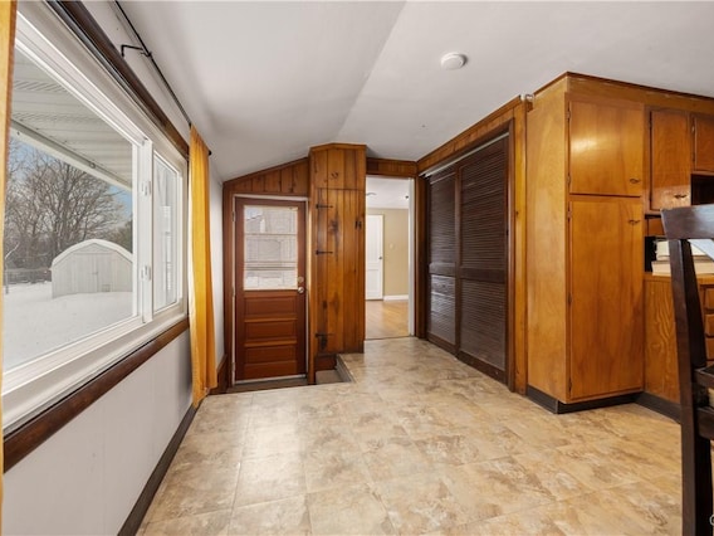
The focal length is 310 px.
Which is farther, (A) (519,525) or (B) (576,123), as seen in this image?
(B) (576,123)

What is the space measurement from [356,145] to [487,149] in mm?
1381

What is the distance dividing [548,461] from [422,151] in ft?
10.5

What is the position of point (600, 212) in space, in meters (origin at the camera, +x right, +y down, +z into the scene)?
(1.69, -0.39, 2.14)

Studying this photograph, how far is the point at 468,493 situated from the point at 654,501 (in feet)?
2.65

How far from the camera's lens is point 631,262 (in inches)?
87.0

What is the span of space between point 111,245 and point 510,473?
221 cm

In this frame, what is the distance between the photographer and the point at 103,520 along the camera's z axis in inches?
42.6

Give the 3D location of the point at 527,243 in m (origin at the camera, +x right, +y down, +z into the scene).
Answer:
(1.34, -0.19, 2.41)

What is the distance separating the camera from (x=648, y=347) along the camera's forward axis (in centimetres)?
220

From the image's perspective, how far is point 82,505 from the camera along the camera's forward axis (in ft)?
3.20

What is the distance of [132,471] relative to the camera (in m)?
1.31

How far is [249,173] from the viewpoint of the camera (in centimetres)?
370

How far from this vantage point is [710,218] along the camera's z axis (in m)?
0.87

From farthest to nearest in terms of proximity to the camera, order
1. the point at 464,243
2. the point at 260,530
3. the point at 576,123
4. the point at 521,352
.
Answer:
the point at 464,243 > the point at 521,352 > the point at 576,123 > the point at 260,530

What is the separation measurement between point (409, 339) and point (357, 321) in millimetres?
941

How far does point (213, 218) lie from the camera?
10.6 feet

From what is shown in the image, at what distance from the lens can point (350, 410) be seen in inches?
86.7

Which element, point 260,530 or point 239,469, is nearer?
point 260,530

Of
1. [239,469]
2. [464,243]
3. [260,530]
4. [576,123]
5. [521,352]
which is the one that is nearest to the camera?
[260,530]

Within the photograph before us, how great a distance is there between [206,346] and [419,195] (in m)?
3.02

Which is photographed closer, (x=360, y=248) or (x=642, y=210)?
(x=642, y=210)

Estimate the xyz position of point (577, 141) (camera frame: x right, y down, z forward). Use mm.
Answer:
(1488, -853, 2073)
